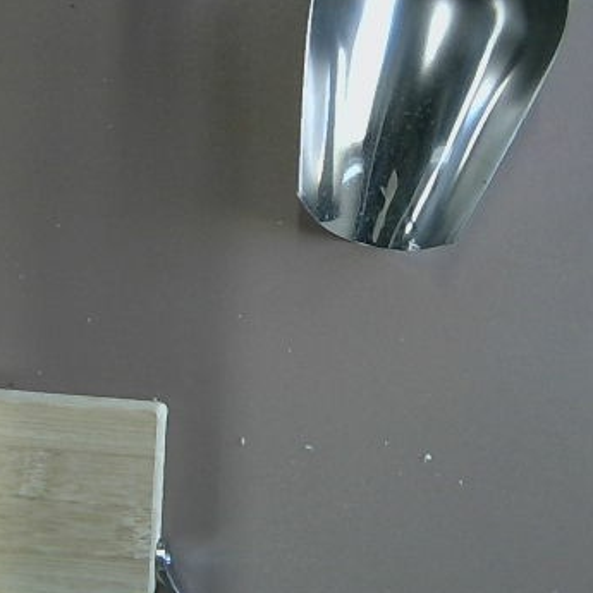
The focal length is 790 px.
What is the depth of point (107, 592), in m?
0.338
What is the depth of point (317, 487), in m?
0.346
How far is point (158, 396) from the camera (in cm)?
34.9
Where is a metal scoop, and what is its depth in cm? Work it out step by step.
Location: (434, 62)
Edges: (308, 26), (556, 50)
Apparent span = √((556 − 308)² + (50 − 26)²) = 249 px
Real span ≈ 9.6 cm
Depth = focal length × real span ÷ apparent span = 790 × 9.6 ÷ 249 = 30.5 cm
